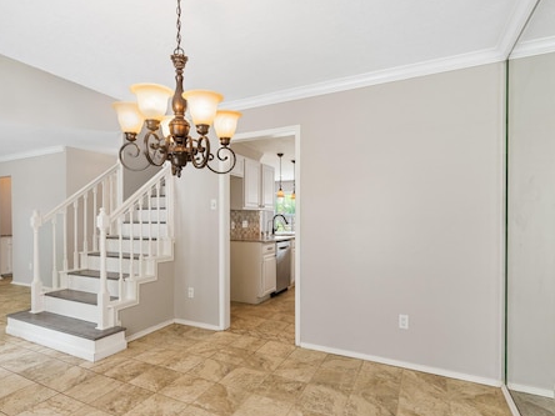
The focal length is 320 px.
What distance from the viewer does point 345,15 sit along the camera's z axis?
208 centimetres

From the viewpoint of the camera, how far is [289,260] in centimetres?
552

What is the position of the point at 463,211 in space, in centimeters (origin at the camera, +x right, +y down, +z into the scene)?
(142, 4, 259)

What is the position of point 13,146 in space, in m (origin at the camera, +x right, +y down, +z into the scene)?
(-4.32, -0.99, 4.98)

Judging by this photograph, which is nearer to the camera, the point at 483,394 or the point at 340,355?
the point at 483,394

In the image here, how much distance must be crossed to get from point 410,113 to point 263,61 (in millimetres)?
1279

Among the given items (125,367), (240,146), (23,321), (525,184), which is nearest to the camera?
(525,184)

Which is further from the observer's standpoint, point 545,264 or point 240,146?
point 240,146

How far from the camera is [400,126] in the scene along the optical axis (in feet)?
9.15

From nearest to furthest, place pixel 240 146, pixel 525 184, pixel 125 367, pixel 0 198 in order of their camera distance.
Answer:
pixel 525 184
pixel 125 367
pixel 240 146
pixel 0 198

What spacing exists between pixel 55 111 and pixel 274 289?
3869 millimetres

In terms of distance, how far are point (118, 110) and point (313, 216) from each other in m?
1.88

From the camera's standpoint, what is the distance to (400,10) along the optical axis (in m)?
2.05

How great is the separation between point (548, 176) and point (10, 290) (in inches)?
274

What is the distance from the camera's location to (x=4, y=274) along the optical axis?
6.27 meters

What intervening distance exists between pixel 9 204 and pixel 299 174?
7.42 meters

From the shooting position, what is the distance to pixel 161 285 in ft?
11.6

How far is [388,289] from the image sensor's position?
2782 mm

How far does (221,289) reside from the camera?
138 inches

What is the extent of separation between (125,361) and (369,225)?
241 centimetres

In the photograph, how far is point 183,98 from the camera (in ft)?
5.91

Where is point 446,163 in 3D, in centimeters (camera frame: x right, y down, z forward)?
(132, -35, 264)
